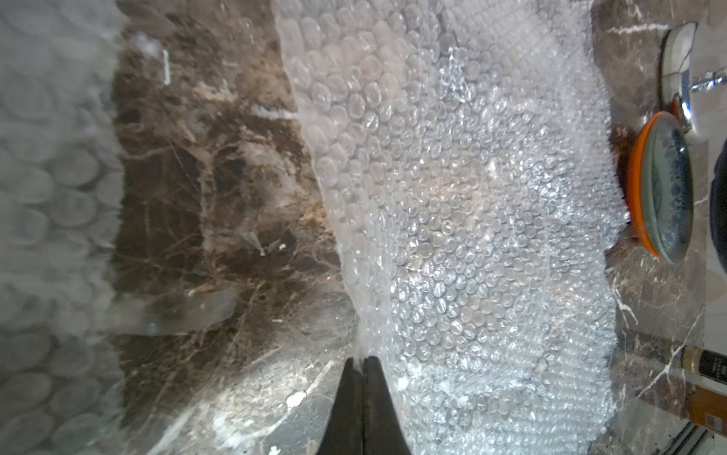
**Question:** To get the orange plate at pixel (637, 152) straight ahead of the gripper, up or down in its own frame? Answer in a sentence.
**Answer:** It's up.

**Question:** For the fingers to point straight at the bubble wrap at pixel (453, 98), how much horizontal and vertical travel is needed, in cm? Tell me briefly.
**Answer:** Roughly 5.7 centimetres right and 8.3 centimetres up.

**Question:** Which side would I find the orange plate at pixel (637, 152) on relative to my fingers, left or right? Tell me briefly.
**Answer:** The orange plate at pixel (637, 152)? right.

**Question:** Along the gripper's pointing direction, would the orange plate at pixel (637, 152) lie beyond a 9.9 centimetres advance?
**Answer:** Yes

